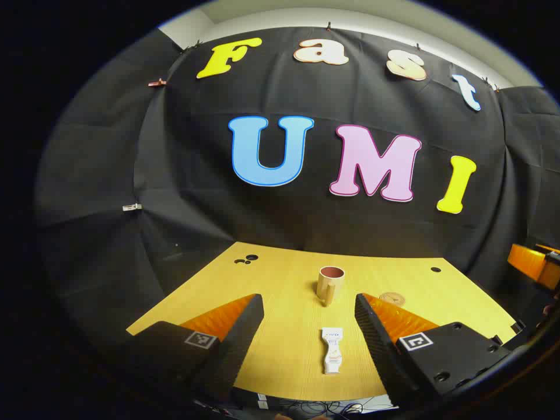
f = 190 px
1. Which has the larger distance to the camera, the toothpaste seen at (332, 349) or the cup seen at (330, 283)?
The cup
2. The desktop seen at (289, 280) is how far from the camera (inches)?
23.7 in
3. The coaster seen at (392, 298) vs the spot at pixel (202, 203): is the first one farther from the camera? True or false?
False
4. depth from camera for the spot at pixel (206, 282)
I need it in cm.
55.3 cm
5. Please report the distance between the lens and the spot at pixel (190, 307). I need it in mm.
419 mm
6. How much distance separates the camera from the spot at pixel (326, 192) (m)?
0.710 m
